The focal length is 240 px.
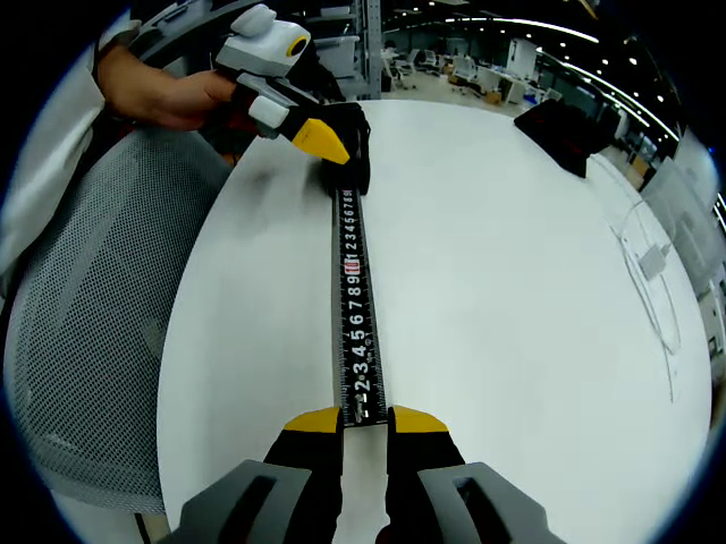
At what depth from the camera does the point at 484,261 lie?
0.595 feet

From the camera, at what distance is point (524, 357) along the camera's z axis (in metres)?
0.140

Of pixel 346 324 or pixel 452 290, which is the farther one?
pixel 452 290

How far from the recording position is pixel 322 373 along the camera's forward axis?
0.463 ft

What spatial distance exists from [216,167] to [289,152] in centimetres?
11.9

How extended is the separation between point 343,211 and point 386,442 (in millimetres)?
180

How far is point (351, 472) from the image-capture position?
0.109 m

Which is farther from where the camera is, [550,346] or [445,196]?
[445,196]

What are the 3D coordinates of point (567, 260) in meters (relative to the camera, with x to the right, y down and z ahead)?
(0.207, -0.028, 0.182)

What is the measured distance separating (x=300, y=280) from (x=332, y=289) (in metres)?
0.028

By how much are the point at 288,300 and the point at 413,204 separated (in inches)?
5.64

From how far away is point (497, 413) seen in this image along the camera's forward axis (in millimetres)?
123

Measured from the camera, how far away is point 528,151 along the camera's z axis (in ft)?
0.982

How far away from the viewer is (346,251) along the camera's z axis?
0.178 m

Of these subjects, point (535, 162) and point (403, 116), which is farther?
point (403, 116)

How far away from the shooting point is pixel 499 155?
0.277m

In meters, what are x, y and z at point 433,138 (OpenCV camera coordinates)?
(0.098, -0.218, 0.293)

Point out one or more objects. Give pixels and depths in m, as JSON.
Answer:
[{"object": "blade", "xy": [355, 299], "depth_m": 0.157}]
